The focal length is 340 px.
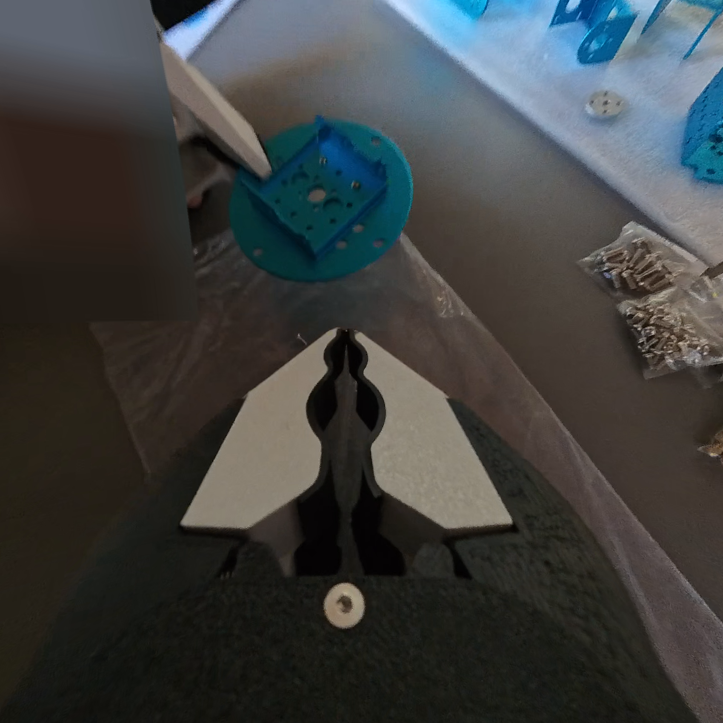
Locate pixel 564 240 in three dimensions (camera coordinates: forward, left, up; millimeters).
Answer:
(190, -108, 65)

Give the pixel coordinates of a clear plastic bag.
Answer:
[464, 324]

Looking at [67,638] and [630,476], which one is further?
[630,476]

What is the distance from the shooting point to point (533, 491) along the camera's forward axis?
71mm

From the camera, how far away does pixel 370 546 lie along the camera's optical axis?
5.66 inches

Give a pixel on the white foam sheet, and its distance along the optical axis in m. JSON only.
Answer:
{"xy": [530, 72], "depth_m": 0.230}

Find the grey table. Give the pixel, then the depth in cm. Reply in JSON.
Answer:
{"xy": [450, 147], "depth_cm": 21.8}

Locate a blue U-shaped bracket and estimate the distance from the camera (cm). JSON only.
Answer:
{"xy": [318, 191], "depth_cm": 15.3}

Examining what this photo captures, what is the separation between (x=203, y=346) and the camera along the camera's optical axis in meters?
0.182

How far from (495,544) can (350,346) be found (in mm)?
80

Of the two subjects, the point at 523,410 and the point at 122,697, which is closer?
the point at 122,697

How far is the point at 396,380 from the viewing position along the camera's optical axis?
0.338 ft

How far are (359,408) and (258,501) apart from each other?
1.97 inches

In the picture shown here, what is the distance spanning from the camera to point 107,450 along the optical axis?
0.544ft

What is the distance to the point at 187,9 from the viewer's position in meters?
0.208

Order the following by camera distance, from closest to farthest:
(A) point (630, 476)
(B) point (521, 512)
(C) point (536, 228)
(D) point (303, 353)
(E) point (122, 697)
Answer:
1. (E) point (122, 697)
2. (B) point (521, 512)
3. (D) point (303, 353)
4. (A) point (630, 476)
5. (C) point (536, 228)

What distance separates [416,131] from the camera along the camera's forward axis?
0.225m

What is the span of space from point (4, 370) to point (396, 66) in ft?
1.035

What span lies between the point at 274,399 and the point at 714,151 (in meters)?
0.267

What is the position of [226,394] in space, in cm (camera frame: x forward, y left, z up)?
(17.2, 6.9, -1.7)

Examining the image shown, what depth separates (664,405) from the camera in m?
0.156
